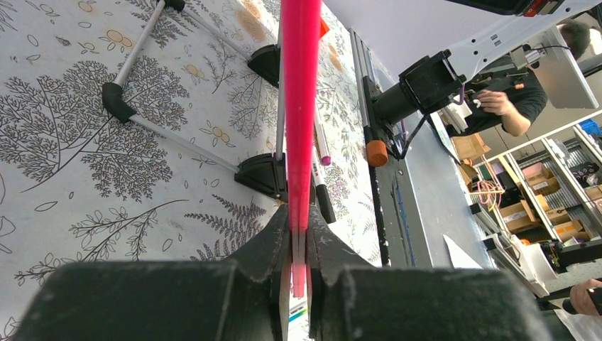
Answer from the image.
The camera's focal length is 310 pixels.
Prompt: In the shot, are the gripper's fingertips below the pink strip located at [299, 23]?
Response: yes

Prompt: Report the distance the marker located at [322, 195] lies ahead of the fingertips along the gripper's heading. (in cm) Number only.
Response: 9.8

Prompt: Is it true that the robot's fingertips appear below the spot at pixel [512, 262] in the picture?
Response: no

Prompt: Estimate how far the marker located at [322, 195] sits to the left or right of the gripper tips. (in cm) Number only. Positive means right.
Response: 2.2

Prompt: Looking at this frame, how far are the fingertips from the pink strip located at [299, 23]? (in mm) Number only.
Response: 107

